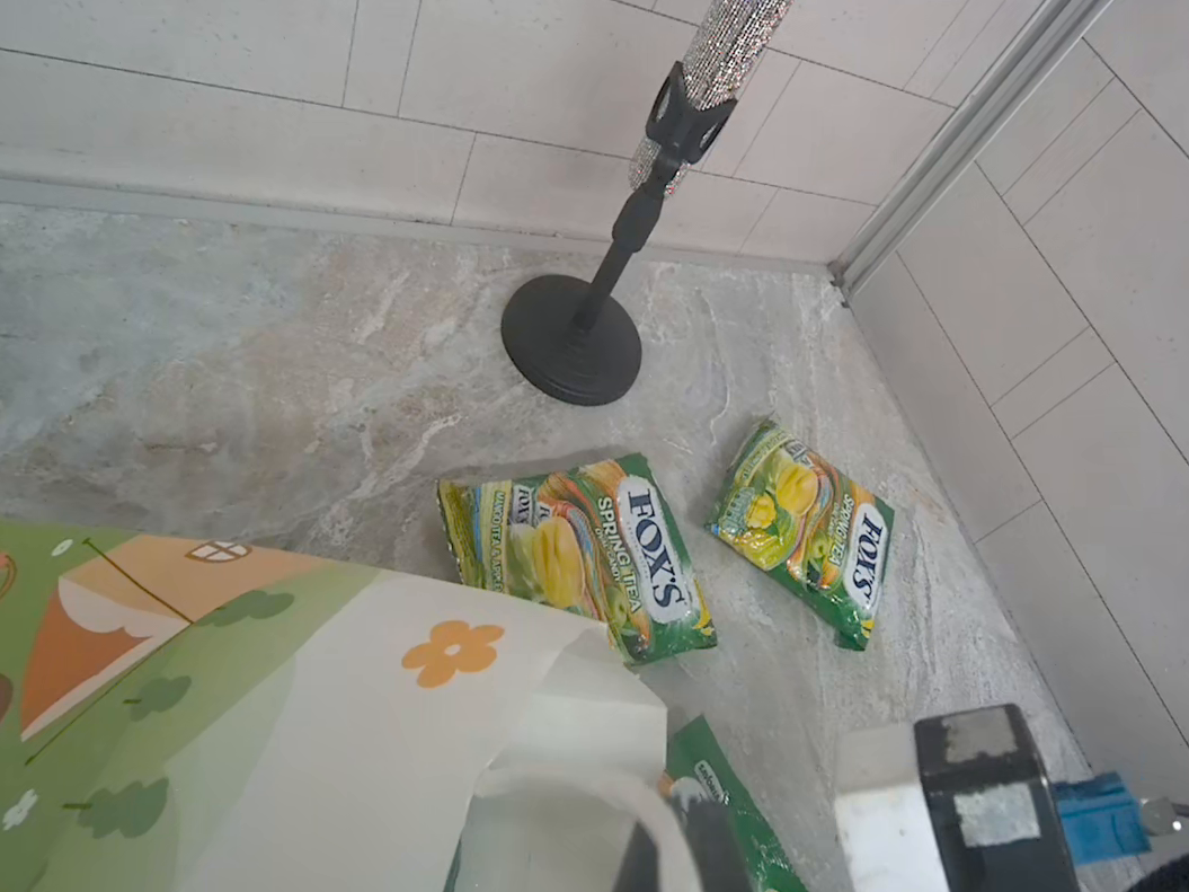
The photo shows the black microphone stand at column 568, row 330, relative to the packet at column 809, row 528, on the left.
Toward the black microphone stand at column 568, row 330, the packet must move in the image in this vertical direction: up.
